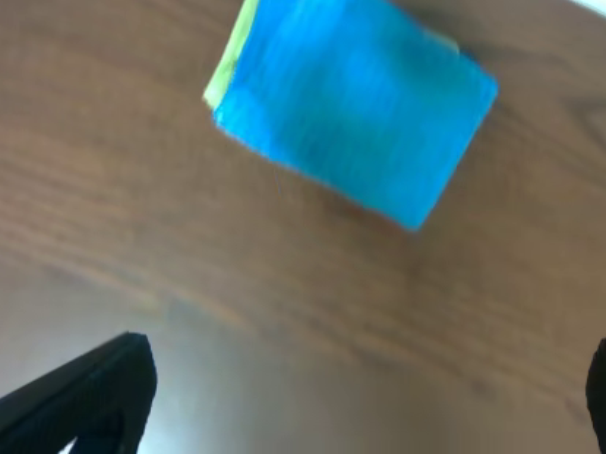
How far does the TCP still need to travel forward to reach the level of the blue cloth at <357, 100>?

Roughly 226mm ahead of the tips.

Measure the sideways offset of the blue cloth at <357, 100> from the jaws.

Roughly 5mm to the left.

